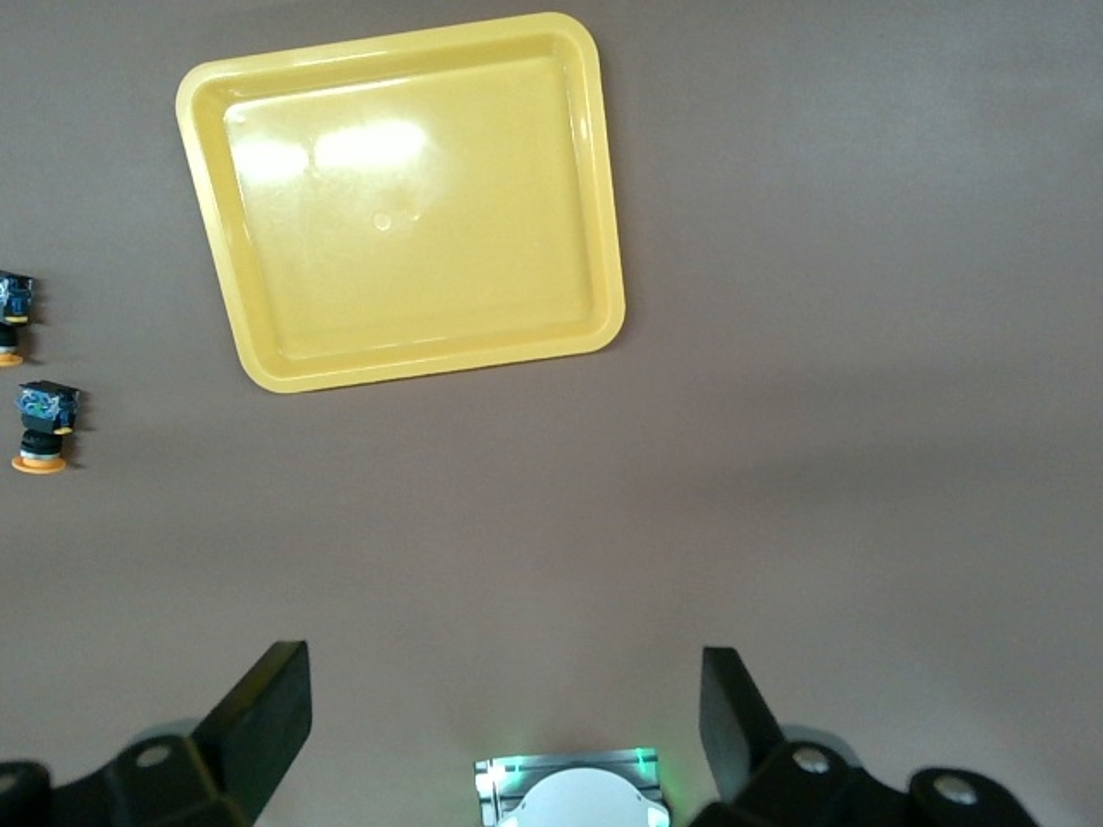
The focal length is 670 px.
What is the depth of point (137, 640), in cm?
66.9
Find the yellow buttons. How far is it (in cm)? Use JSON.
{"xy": [43, 428], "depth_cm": 57.9}
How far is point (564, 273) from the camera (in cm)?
58.1
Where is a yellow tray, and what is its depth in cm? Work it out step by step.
Position in the image: (414, 200)
Opposite edges: (207, 234), (613, 176)
Span in the image = √((613 − 207)² + (234 − 176)²) = 410 px
Real span ≈ 33.6 cm
Distance from the camera = focal length × real span / span in the image = 670 × 33.6 / 410 = 54.9 cm
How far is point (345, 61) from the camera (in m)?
0.517
